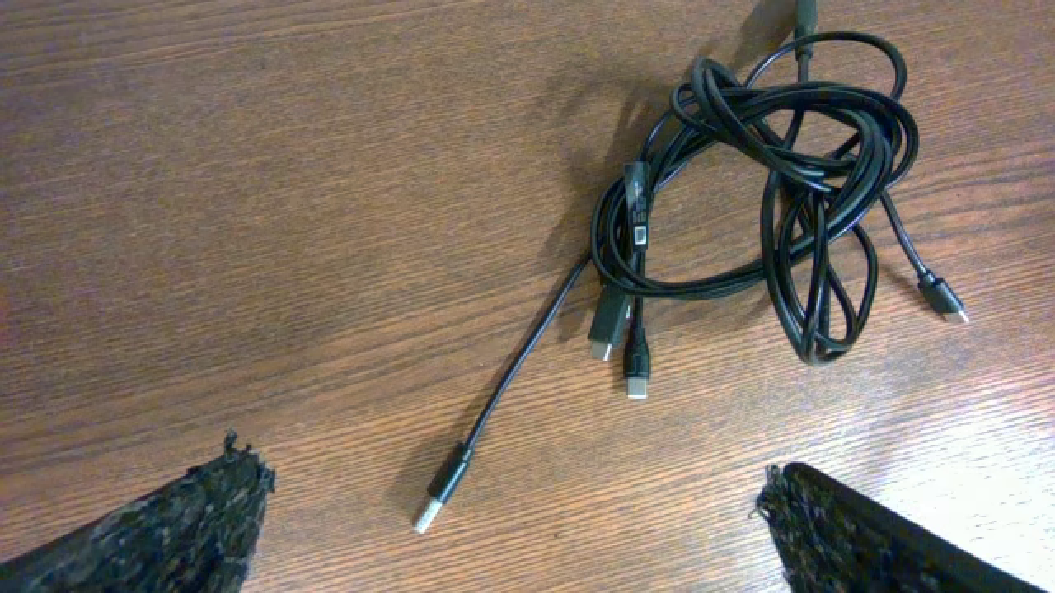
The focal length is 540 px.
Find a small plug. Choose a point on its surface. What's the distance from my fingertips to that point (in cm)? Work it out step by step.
Where the fingertips would meet: at (523, 486), depth ≈ 9.5 cm
Small plug: at (940, 295), depth ≈ 22.7 cm
Ahead = object depth - fingertip depth = 22.7 - 9.5 = 13.2 cm
Right of the fingertips ≈ 17.7 cm
Down from the fingertips ≈ -3.5 cm
Distance = sqrt(ahead^2 + right^2 + down^2) = sqrt(13.2^2 + 17.7^2 + (-3.5)^2) = 22.4 cm
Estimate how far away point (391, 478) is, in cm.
20.9
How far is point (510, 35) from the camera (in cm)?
24.8
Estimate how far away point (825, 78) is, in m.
0.25
